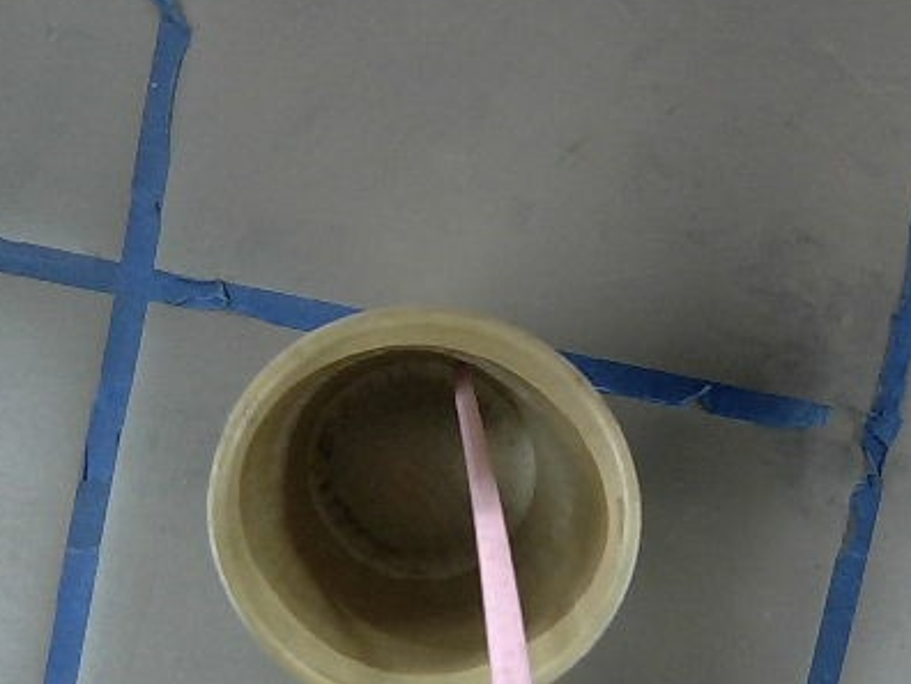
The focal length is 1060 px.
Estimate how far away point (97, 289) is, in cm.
32.5
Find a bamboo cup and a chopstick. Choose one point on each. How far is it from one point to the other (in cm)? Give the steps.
Bamboo cup: at (274, 602), depth ≈ 21.8 cm
Chopstick: at (500, 602), depth ≈ 20.0 cm
Offset across the image ≈ 4.6 cm
Depth offset = 21.8 - 20.0 = 1.8 cm
Straight-line distance = sqrt(offset across the image^2 + depth offset^2) = sqrt(4.6^2 + 1.8^2) = 4.9 cm
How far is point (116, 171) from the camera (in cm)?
32.2
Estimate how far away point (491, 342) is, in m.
0.209
